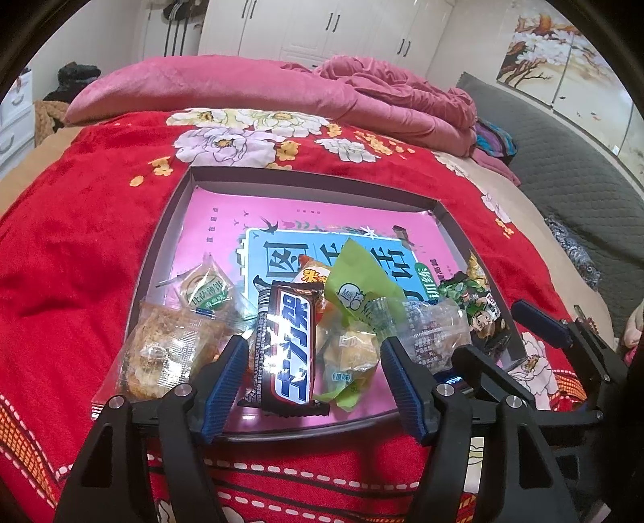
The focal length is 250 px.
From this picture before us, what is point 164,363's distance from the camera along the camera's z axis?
9.1cm

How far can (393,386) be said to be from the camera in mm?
91

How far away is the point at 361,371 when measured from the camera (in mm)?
126

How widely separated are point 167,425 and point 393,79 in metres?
1.05

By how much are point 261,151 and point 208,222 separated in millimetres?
148

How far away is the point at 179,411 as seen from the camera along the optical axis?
0.06m

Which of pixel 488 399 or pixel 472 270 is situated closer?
pixel 488 399

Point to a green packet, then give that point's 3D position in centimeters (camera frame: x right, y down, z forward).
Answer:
(358, 281), at (2.2, 0.3, 13.6)

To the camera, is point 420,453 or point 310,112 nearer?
point 420,453

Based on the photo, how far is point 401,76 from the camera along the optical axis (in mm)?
669

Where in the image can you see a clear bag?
(169,349)

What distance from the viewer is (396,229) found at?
26.7 cm

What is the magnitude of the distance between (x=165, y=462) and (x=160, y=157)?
32.6cm

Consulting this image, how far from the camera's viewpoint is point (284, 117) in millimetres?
405

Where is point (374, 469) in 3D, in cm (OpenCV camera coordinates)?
(3.4, 11.6, 11.3)

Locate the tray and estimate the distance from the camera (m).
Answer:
(162, 250), 0.155 m

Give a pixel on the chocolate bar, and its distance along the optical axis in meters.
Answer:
[290,349], 0.108 meters

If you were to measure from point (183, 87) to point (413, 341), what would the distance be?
0.60m

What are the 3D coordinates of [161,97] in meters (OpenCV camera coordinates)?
(-0.336, -0.385, 0.351)

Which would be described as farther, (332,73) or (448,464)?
(332,73)

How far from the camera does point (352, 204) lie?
27.1cm
